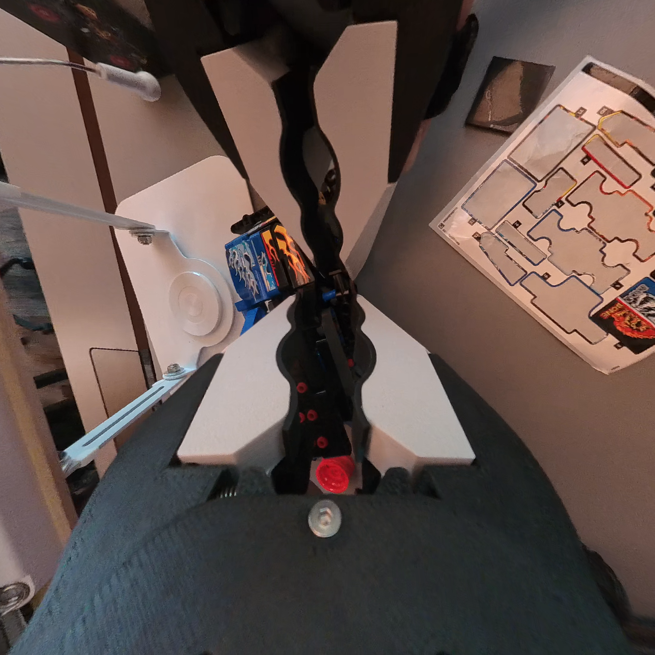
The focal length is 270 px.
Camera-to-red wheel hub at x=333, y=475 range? 24.5 cm
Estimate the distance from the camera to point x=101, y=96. 25.5 cm
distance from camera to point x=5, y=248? 160.5 cm
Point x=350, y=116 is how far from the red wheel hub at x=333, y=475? 25.4 cm
